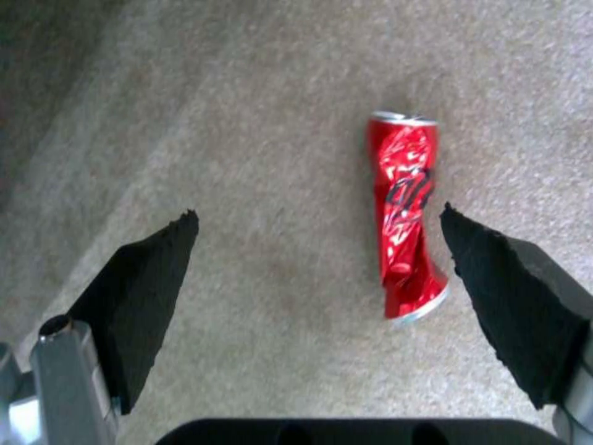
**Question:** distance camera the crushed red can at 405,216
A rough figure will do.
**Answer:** Looks like 22 cm.

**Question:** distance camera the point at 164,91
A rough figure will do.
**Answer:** Looks like 31 cm.

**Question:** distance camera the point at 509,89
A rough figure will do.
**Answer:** Looks like 23 cm.

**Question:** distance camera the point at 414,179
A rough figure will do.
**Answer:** Looks like 21 cm.

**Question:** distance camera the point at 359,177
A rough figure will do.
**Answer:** Looks like 26 cm.

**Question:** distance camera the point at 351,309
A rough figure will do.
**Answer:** Looks like 28 cm.

